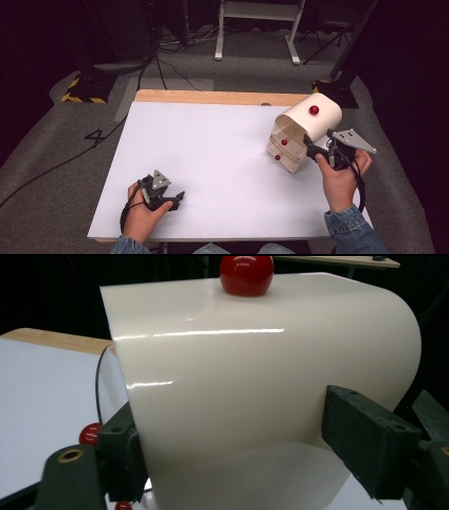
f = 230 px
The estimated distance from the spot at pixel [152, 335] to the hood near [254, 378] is 0.037 m.
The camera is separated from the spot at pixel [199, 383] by 0.075 m.
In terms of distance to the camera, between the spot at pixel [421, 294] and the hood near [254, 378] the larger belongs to the spot at pixel [421, 294].
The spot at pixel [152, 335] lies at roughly 0.075 m from the camera.
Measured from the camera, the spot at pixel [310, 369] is 0.085 m away.
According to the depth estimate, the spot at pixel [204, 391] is 0.075 m from the camera.
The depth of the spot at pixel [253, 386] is 0.079 m.
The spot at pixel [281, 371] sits 0.082 m from the camera.
